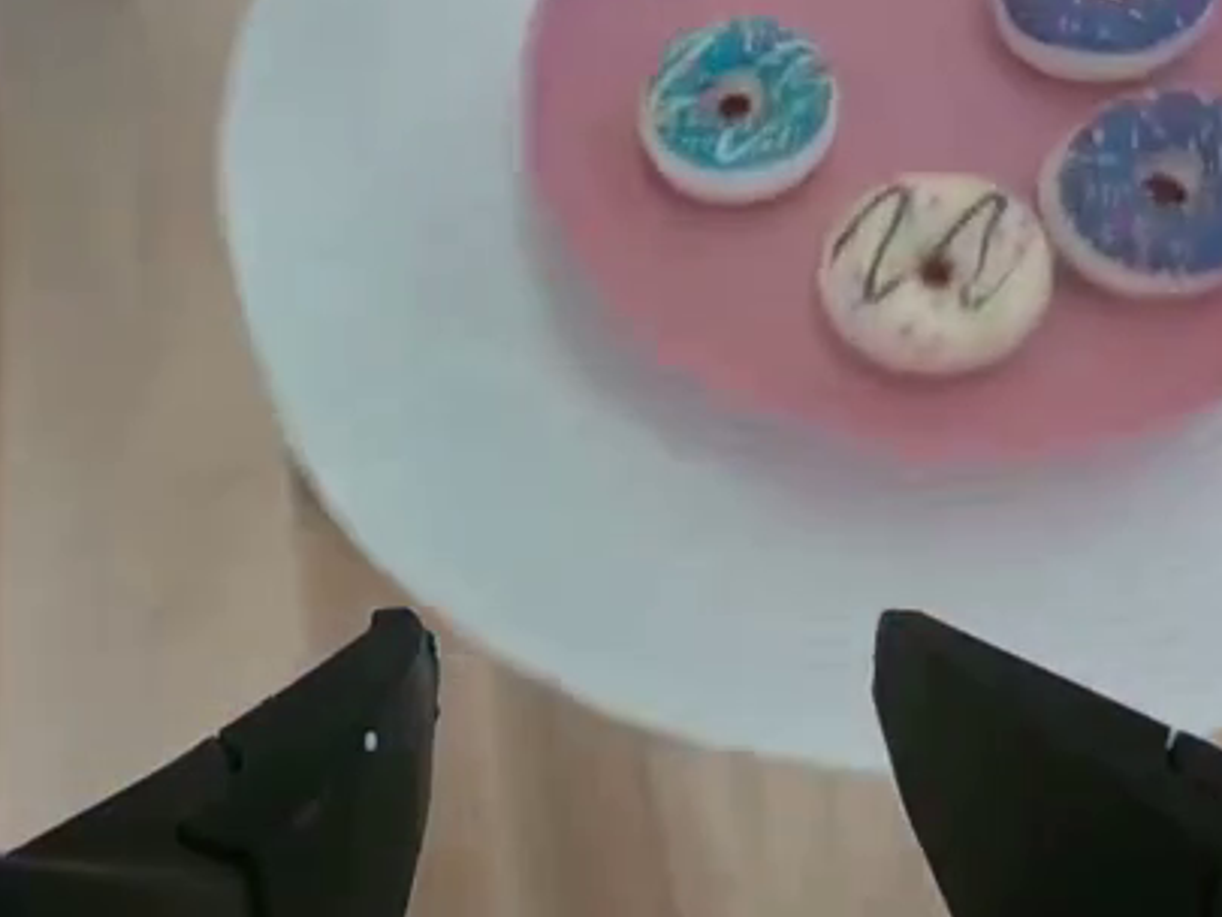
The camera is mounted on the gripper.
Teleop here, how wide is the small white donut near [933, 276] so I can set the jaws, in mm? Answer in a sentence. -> In reality, the small white donut near [933, 276] is 47 mm wide.
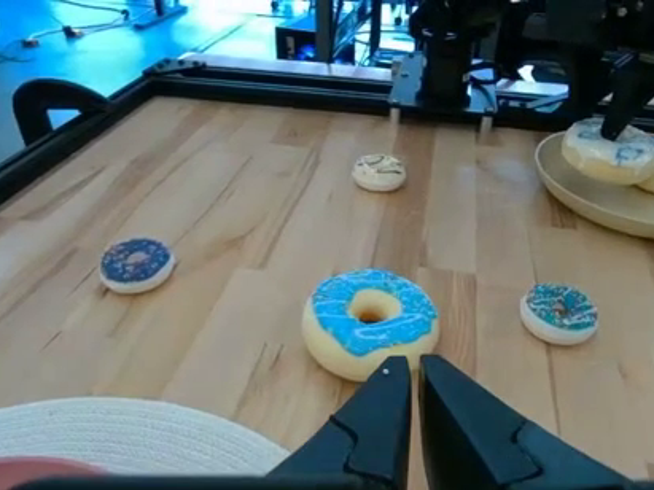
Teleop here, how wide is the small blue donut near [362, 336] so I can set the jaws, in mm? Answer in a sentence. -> In reality, the small blue donut near [362, 336] is 68 mm wide.
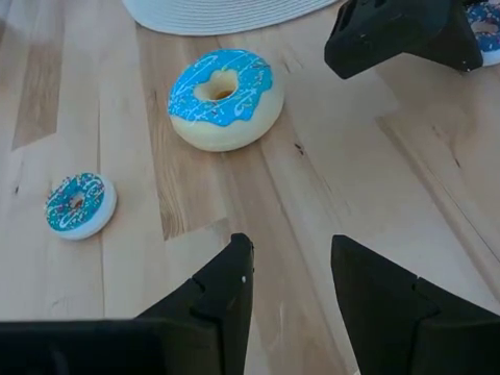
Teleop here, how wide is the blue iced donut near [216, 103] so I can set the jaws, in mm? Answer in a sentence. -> In reality, the blue iced donut near [216, 103] is 75 mm wide.
